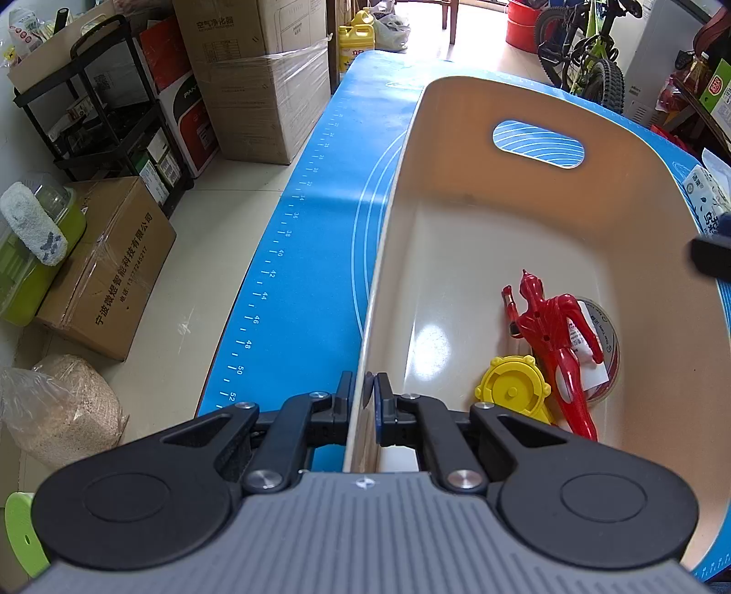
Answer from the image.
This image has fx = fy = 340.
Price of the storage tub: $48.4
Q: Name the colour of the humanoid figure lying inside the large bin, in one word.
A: Red
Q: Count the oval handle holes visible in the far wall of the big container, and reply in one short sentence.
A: There is one oval handle hole.
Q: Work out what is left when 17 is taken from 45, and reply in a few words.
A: 28 is left.
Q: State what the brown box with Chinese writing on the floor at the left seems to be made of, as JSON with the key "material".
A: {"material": "cardboard"}
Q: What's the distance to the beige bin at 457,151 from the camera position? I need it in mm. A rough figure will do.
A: About 244 mm
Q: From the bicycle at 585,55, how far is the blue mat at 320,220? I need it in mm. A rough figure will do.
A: About 901 mm
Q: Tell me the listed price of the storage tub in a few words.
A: It is $48.4.
